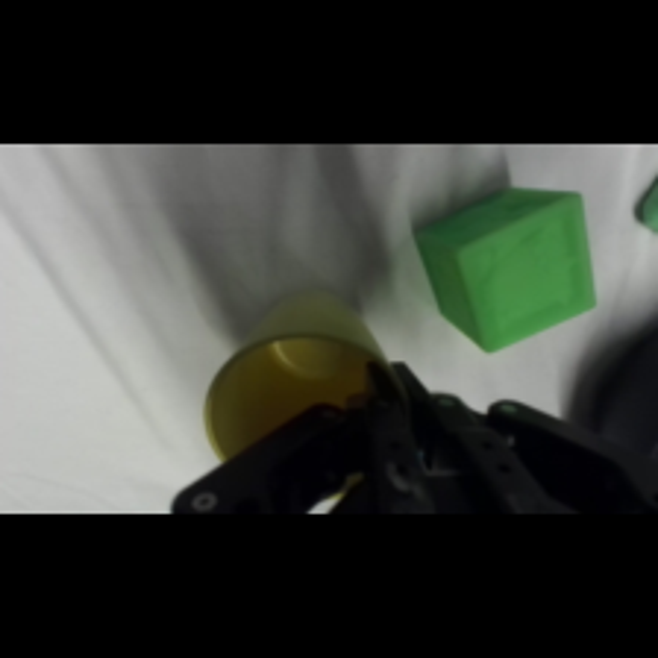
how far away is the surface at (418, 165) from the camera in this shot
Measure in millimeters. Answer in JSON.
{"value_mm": 180}
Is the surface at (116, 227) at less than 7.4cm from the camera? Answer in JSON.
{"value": false}
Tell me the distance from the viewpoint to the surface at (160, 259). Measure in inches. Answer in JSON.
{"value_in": 7.2}
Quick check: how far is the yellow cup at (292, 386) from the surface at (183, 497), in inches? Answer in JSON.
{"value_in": 4.6}
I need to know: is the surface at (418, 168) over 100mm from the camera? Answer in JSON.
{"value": true}
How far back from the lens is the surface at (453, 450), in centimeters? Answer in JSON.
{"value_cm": 9.5}
